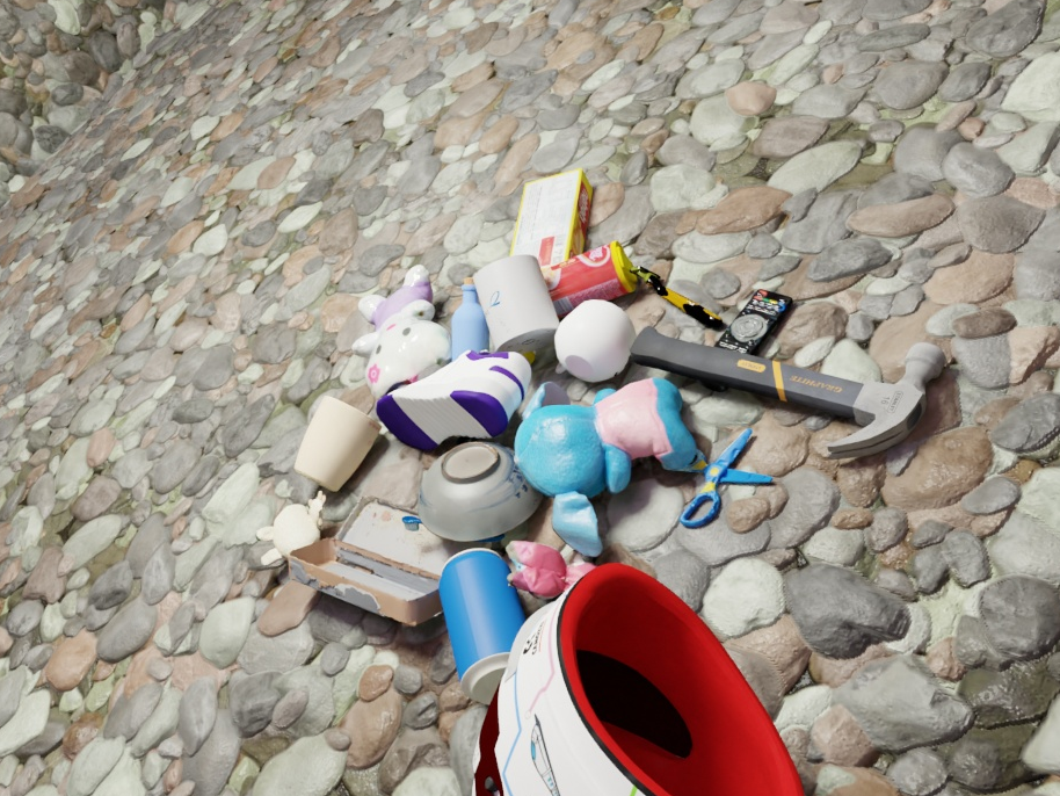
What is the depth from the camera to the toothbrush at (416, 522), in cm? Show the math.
Edges: (401, 520), (503, 538)
True size parallel to the image plane: about 11.6 cm
Size in pixels = sqrt((503 - 401)^2 + (538 - 520)^2) = 104 px
Focal length: about 1060 px
Depth = focal length * true size / size in pixels = 1060 * 11.6 / 104 = 118.2 cm
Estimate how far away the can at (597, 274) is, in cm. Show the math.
Edges: (549, 297), (634, 264)
True size parallel to the image plane: about 11.4 cm
Size in pixels = sqrt((634 - 549)^2 + (297 - 264)^2) = 91 px
Depth = focal length * true size / size in pixels = 1060 * 11.4 / 91 = 132.8 cm
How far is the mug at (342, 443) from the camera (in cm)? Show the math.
Edges: (354, 406), (311, 481)
True size parallel to the image plane: about 11.1 cm
Size in pixels = sqrt((354 - 311)^2 + (481 - 406)^2) = 86 px
Depth = focal length * true size / size in pixels = 1060 * 11.1 / 86 = 136.8 cm
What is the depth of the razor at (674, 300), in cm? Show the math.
Edges: (632, 268), (723, 328)
True size parallel to the image plane: about 13.1 cm
Size in pixels = sqrt((723 - 632)^2 + (328 - 268)^2) = 109 px
Depth = focal length * true size / size in pixels = 1060 * 13.1 / 109 = 127.4 cm
